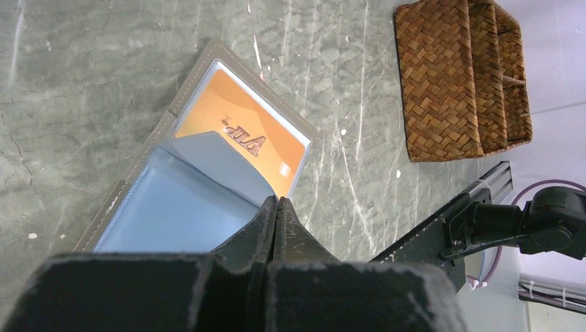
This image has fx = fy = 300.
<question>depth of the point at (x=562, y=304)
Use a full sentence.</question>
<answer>The distance between the lens and the point at (x=562, y=304) is 24.6 inches.</answer>
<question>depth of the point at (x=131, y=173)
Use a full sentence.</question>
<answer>The distance between the lens and the point at (x=131, y=173) is 6.4 inches.</answer>
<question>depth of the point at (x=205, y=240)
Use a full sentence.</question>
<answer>The distance between the lens and the point at (x=205, y=240) is 7.1 inches.</answer>
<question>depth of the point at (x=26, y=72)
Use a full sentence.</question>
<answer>The distance between the lens and the point at (x=26, y=72) is 5.3 inches.</answer>
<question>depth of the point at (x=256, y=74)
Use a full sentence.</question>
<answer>The distance between the lens and the point at (x=256, y=74) is 8.7 inches.</answer>
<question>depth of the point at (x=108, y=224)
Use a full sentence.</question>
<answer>The distance between the lens and the point at (x=108, y=224) is 6.1 inches.</answer>
